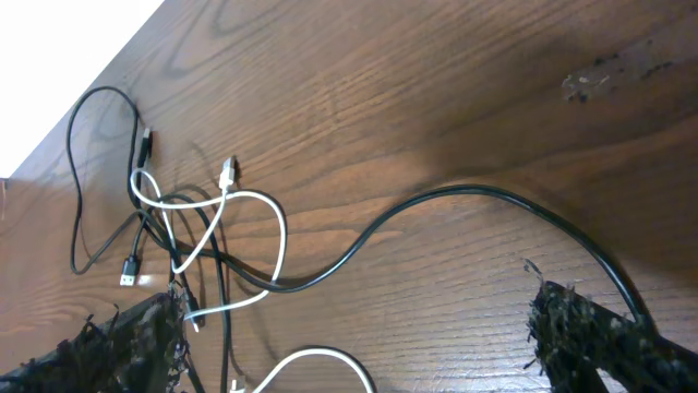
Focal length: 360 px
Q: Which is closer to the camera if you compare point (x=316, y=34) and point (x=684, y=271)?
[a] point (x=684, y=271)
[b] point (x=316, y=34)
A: a
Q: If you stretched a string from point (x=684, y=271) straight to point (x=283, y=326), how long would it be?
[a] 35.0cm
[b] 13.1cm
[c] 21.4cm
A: c
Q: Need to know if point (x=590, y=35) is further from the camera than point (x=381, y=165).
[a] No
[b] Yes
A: a
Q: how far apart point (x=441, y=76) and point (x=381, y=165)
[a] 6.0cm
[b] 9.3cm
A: a
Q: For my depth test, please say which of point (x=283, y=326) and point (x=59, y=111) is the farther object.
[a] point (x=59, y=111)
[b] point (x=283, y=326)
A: a
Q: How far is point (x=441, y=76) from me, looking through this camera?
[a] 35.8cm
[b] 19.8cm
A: b
